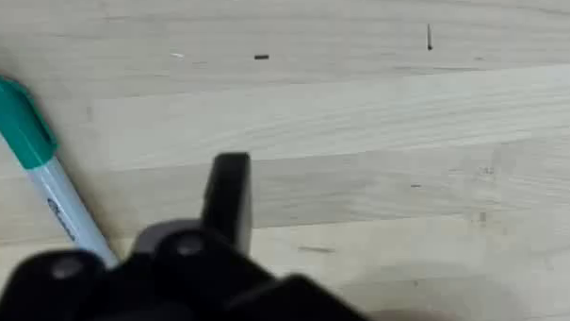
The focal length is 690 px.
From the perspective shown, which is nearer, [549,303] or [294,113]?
[294,113]

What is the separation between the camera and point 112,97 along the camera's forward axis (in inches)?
14.29

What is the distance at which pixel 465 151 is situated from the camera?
0.374m

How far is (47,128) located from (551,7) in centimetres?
26.5

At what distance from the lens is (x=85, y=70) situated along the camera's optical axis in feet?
1.171

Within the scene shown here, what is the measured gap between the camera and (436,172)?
380 mm

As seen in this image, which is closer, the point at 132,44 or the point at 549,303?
the point at 132,44

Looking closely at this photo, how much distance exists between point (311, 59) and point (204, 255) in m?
0.249

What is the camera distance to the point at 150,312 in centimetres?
11.4

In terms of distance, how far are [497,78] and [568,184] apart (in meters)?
0.078

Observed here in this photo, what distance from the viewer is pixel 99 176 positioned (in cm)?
38.4

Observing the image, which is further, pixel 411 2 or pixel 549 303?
pixel 549 303

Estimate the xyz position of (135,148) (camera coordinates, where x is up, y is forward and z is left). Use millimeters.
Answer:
(7, 376, 80)

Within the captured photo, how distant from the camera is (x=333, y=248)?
1.319 ft

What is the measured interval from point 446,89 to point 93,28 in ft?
0.601

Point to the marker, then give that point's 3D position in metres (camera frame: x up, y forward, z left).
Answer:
[44, 167], at (-0.003, 0.361, 0.123)

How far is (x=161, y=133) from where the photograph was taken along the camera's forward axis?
0.372 meters

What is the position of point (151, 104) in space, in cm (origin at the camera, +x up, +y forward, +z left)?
(3.0, 36.4, 7.0)
